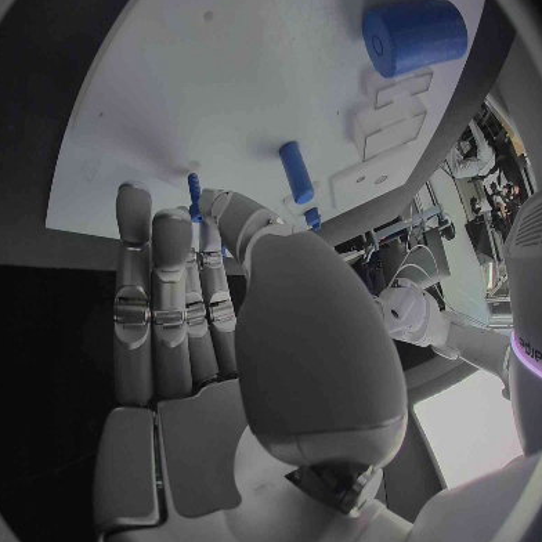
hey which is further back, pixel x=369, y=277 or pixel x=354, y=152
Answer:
pixel x=369, y=277
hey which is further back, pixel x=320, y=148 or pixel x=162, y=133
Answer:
pixel x=320, y=148
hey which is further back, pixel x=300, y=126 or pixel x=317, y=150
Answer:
pixel x=317, y=150
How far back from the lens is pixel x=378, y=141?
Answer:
139 mm
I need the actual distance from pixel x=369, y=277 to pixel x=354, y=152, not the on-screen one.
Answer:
2300 mm
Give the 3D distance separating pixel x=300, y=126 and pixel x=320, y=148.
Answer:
41 mm
